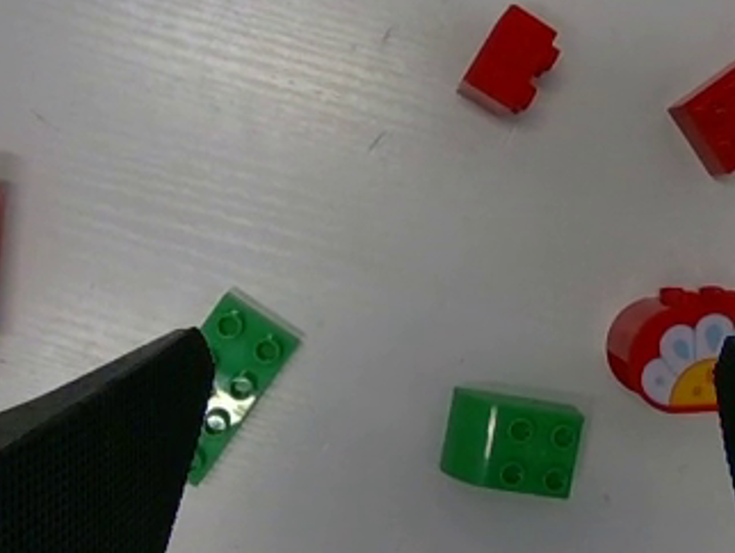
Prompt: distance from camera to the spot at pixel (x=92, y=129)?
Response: 33.1 cm

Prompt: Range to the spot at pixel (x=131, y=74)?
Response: 32.9 cm

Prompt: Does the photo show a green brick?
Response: yep

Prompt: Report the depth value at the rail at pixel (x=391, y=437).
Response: rail not visible

